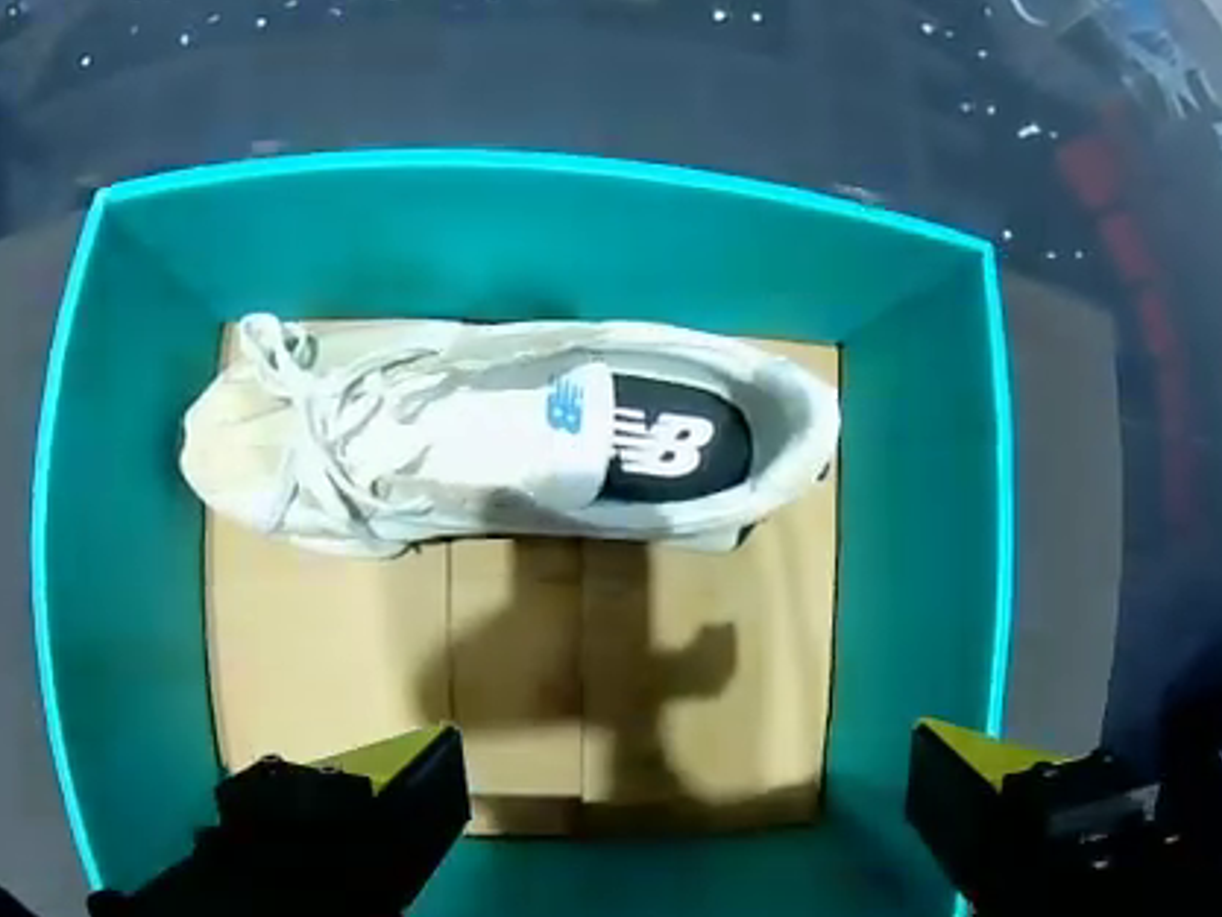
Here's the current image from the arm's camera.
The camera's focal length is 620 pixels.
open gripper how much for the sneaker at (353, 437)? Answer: Roughly 0.074 m.
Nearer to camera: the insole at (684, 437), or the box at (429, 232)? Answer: The box.
